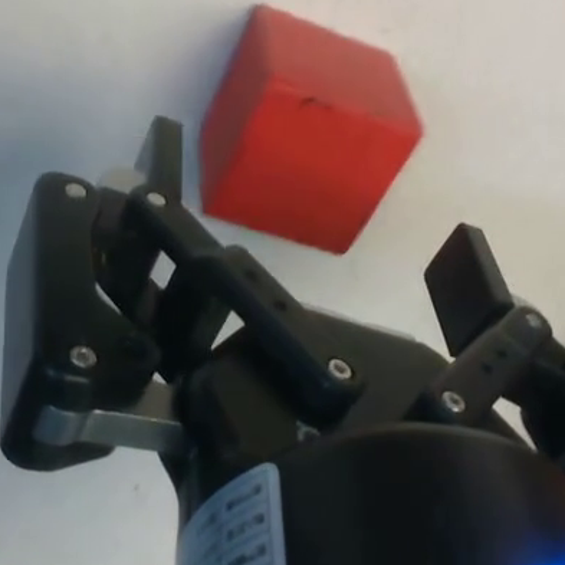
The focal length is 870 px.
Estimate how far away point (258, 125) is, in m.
0.251
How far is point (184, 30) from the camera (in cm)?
28.5
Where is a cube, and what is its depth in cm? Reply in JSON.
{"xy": [308, 131], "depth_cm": 25.3}
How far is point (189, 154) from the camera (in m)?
0.314
